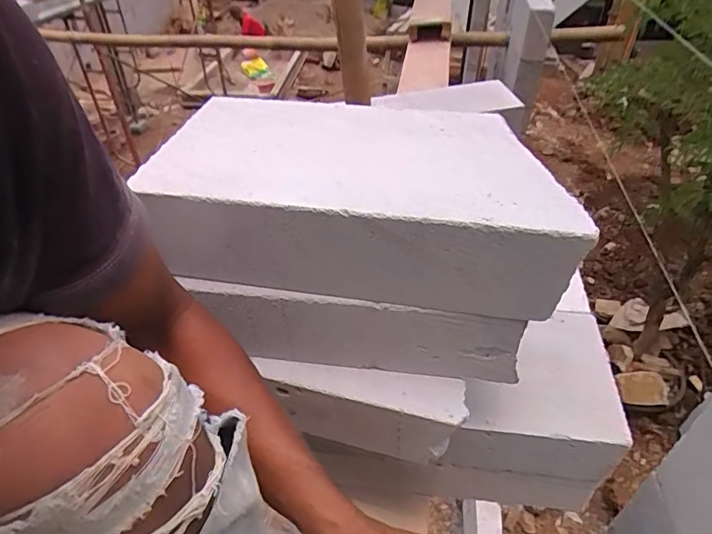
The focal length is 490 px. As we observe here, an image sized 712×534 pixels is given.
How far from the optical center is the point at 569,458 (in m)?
0.593

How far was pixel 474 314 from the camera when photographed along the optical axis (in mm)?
440

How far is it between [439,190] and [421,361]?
0.181 metres

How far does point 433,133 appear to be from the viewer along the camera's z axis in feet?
1.644

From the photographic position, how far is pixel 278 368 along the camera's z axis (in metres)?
0.526

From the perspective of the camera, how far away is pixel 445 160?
0.456 meters

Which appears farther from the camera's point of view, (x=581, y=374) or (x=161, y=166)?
(x=581, y=374)

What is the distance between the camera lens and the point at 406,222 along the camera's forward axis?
38.9 centimetres

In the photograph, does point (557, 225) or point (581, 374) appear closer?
point (557, 225)

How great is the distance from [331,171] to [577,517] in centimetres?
267.6

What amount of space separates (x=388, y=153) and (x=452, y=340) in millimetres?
191

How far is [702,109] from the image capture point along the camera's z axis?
1.684 meters

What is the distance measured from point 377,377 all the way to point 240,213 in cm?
22.8

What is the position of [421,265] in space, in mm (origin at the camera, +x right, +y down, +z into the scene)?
(56, -2, 415)

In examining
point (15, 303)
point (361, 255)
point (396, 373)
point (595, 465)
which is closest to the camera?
point (15, 303)

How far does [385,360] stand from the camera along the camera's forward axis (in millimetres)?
504

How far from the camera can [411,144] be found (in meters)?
0.486

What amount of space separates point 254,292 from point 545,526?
257.2cm

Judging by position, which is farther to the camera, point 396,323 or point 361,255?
point 396,323

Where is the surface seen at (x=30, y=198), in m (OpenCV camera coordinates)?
(-0.151, -0.032, 0.225)

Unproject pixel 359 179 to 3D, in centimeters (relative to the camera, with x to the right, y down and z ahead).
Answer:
(0.3, -7.6, 42.8)

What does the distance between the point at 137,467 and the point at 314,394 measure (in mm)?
318

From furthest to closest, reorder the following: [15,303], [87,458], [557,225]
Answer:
[557,225]
[15,303]
[87,458]
